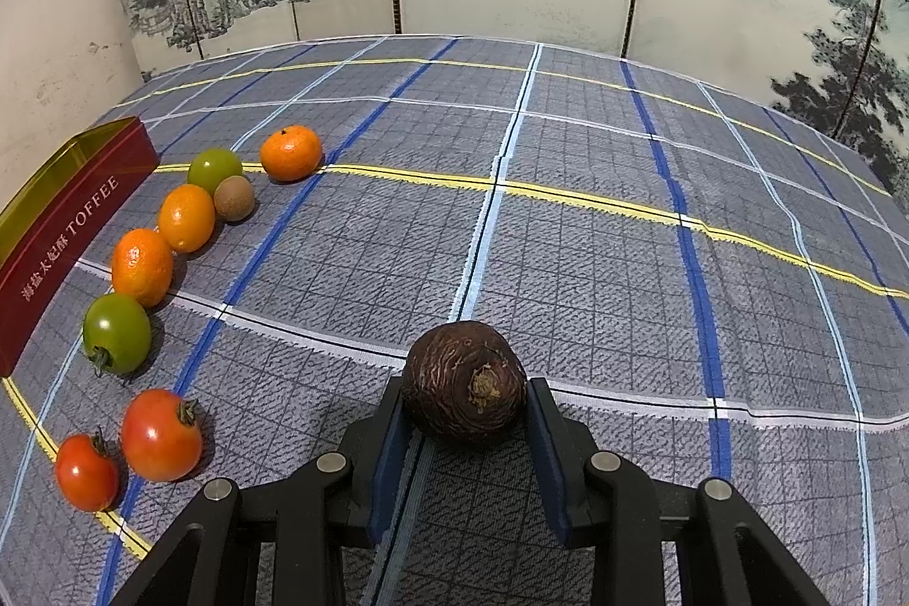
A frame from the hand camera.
If the red tomato at (159, 432) were shoved sideways into the small brown fruit at (463, 378), which side of the red tomato at (159, 432) would take the hit, left or right, as the camera sees it? Right.
If the red tomato at (159, 432) is dragged toward the small brown fruit at (463, 378), which side of the red tomato at (159, 432) trails, left or right? Left.
